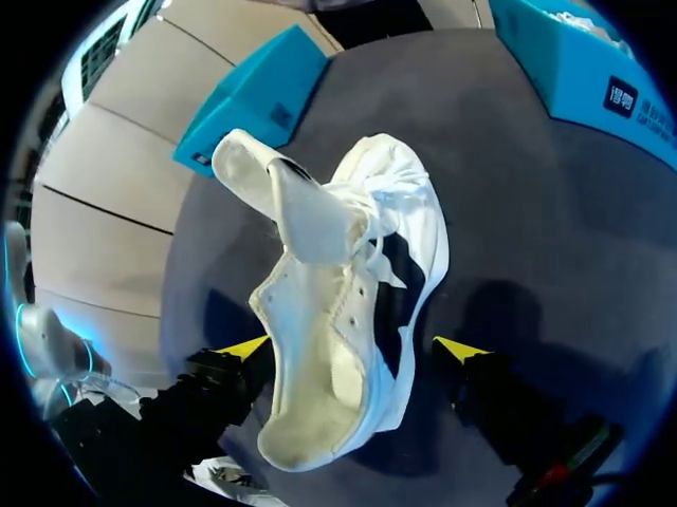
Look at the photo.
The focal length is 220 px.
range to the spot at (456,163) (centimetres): 19.9
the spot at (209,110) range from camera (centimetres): 45.8
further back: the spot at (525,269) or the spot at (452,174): spot at (452,174)
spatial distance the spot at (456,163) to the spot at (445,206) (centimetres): 5.3
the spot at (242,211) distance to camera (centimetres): 36.6
